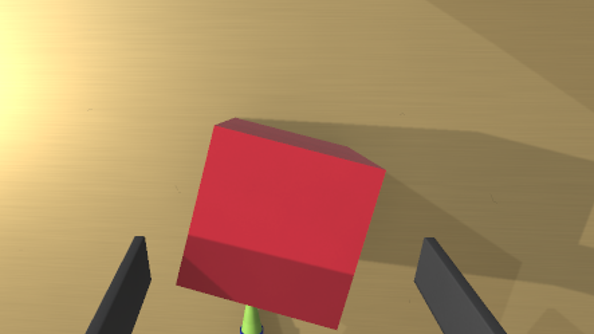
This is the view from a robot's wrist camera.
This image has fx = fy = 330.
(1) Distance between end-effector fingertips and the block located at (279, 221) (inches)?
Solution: ~0.5 in
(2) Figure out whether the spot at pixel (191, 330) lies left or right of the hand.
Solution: left
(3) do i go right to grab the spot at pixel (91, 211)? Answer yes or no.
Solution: no
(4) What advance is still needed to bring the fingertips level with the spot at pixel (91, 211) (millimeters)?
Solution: ~63 mm
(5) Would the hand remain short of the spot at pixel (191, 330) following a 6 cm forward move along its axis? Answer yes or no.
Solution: no
